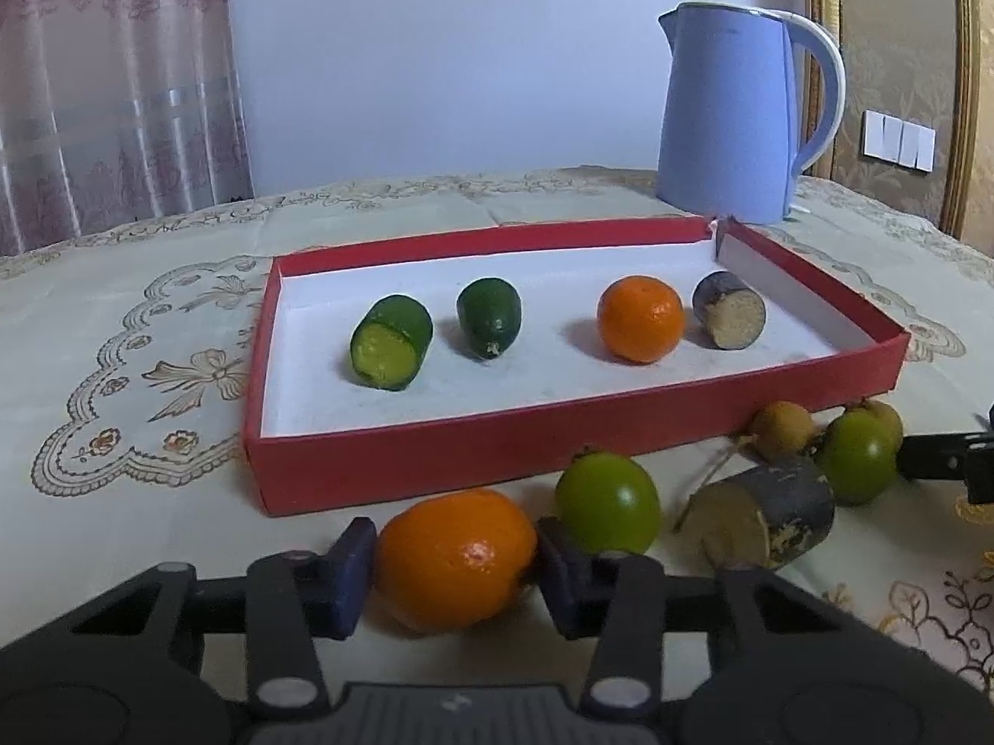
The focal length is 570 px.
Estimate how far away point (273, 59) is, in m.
1.08
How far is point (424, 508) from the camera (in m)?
0.13
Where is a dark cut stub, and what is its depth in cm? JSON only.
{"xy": [762, 516], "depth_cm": 14.1}
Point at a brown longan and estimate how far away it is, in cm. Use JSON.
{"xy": [783, 428], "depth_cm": 19.5}
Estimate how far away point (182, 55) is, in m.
0.99
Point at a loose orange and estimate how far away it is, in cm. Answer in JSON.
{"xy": [457, 557], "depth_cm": 12.2}
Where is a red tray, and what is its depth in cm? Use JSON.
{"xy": [549, 443], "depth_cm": 19.3}
